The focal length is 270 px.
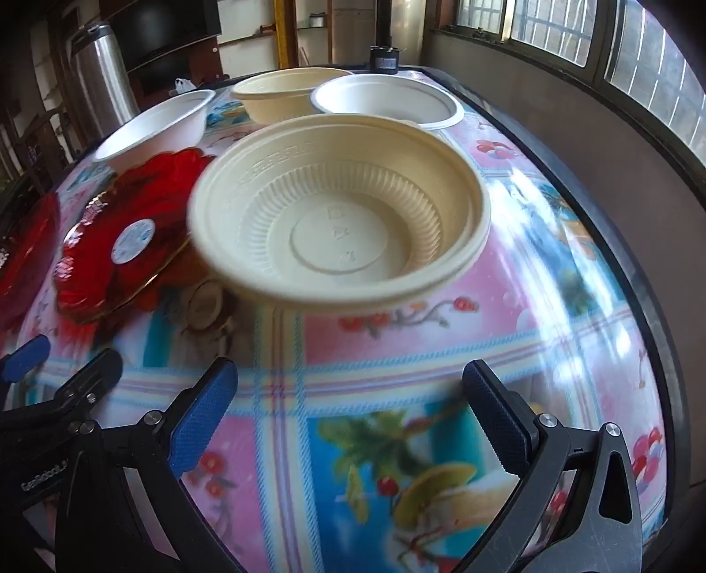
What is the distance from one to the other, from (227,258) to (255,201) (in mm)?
77

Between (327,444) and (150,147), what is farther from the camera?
(150,147)

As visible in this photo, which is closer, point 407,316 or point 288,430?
point 288,430

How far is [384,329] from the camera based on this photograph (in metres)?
0.132

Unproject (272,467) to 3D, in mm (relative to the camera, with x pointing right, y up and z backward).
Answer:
(-33, -77, -95)

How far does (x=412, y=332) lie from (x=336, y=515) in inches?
3.70

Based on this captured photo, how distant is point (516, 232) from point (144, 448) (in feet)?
0.768

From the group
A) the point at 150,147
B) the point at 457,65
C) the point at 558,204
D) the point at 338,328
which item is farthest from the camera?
the point at 457,65

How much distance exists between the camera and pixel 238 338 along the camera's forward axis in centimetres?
12.8

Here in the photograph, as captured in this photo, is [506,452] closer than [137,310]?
Yes

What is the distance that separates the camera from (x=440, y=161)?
145mm

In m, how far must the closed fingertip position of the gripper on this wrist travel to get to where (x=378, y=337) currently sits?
0.018

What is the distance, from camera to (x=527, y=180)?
0.213 m

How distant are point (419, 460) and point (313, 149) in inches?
7.65

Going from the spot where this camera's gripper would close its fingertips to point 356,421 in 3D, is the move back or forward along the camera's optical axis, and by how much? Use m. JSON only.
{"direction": "back", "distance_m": 0.021}

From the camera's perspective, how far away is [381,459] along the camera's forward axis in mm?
99

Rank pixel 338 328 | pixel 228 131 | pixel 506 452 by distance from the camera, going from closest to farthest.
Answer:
1. pixel 506 452
2. pixel 338 328
3. pixel 228 131

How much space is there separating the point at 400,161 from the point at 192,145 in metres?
0.227

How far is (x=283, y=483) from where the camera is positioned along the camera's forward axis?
0.092m

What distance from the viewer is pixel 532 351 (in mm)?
124

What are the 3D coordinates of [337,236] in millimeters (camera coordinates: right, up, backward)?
(-8, 32, -163)

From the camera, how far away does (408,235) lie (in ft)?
0.527

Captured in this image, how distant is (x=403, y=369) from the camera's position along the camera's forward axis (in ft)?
0.398

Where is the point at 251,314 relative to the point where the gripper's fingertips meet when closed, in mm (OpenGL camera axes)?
(-52, 23, -6)

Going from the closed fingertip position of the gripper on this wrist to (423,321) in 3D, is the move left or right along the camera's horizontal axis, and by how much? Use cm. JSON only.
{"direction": "right", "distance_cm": 3.6}

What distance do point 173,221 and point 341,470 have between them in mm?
197

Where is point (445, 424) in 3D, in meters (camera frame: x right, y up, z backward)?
(0.044, -0.062, -0.107)
